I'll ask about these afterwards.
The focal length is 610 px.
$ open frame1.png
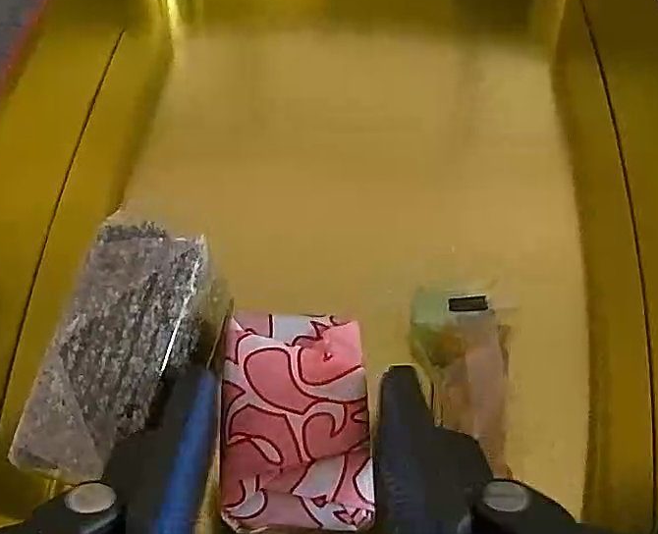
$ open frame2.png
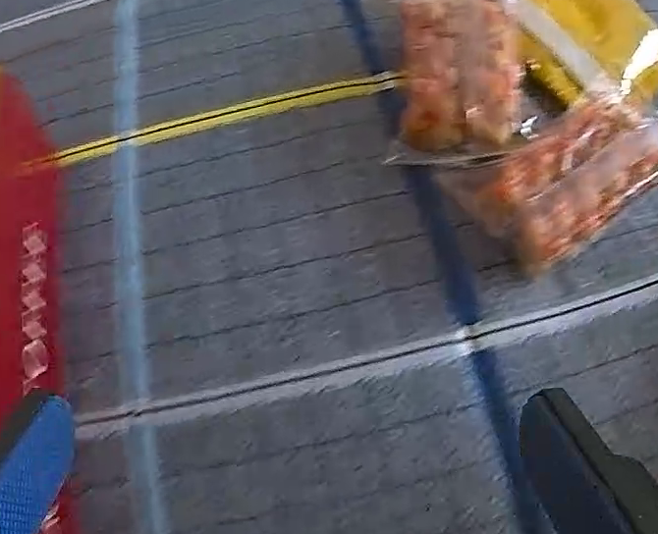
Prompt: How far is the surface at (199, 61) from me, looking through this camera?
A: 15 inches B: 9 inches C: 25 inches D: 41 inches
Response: B

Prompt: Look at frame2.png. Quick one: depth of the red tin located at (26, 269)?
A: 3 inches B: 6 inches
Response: B

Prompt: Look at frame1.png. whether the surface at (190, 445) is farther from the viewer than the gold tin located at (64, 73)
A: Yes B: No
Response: B

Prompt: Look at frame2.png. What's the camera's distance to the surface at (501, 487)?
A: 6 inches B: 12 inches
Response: A

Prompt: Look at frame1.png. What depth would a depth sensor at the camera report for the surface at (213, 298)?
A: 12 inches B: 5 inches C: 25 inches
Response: B

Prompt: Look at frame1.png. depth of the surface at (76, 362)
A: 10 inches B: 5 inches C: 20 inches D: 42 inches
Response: B

